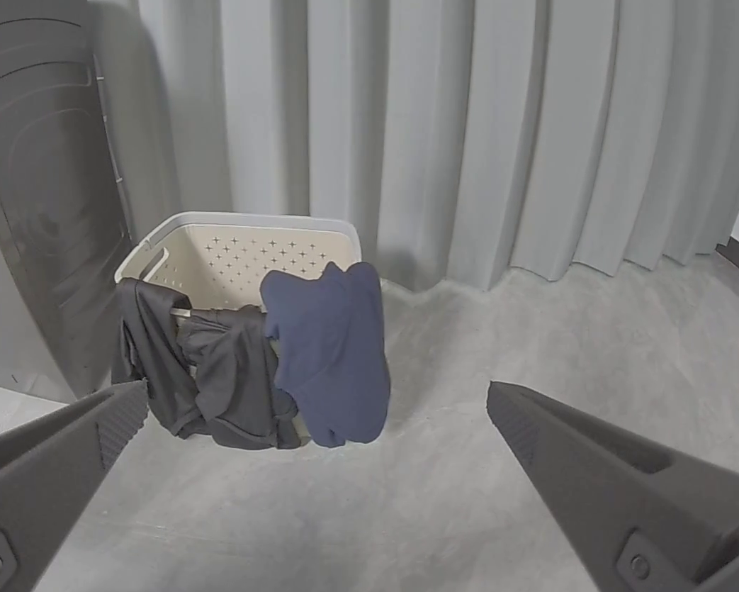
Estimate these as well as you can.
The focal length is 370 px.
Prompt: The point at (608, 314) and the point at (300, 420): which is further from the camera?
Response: the point at (608, 314)

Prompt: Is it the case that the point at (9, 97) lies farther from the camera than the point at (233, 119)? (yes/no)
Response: no

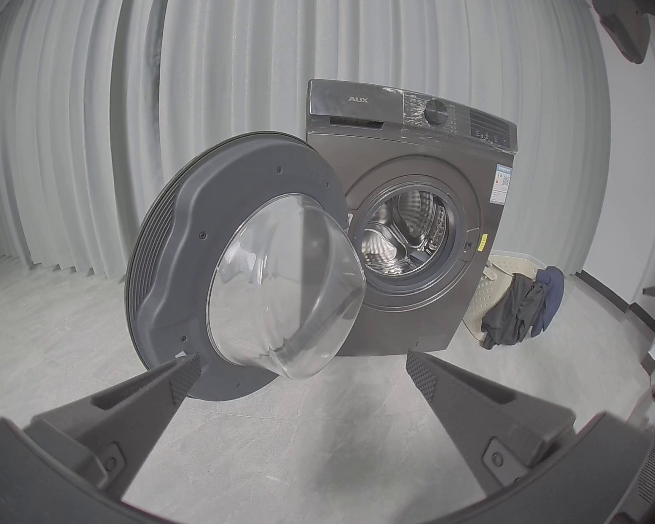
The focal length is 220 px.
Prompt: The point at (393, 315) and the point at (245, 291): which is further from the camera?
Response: the point at (393, 315)

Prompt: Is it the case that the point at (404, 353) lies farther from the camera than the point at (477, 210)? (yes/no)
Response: yes

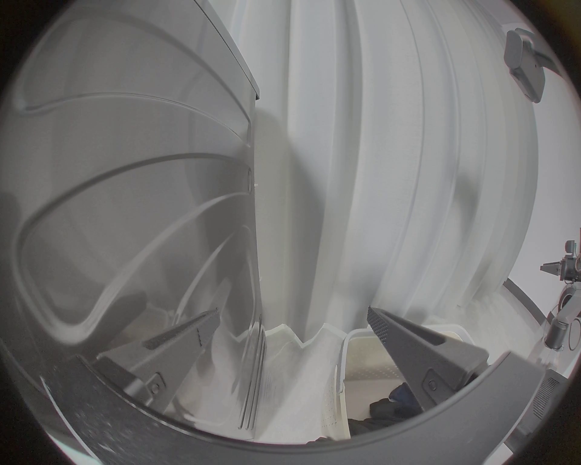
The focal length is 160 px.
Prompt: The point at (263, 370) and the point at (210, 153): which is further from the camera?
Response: the point at (263, 370)

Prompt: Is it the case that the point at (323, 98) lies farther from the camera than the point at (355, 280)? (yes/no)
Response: no

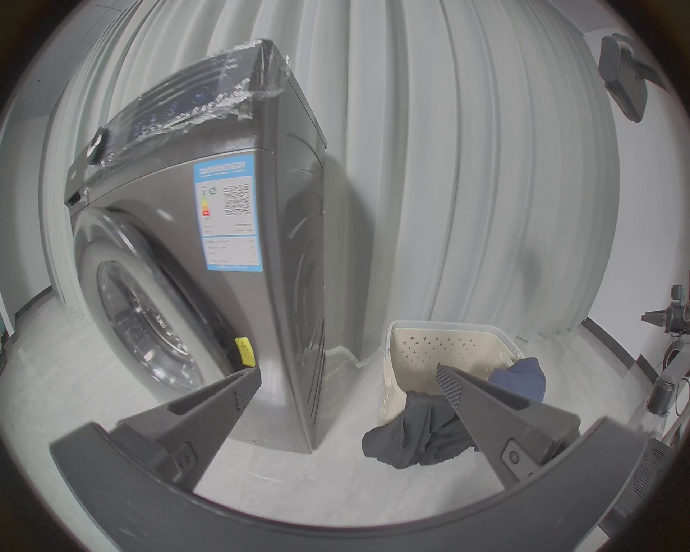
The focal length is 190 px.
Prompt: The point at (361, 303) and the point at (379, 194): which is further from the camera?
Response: the point at (361, 303)

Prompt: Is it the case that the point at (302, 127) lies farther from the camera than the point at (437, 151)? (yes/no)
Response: no

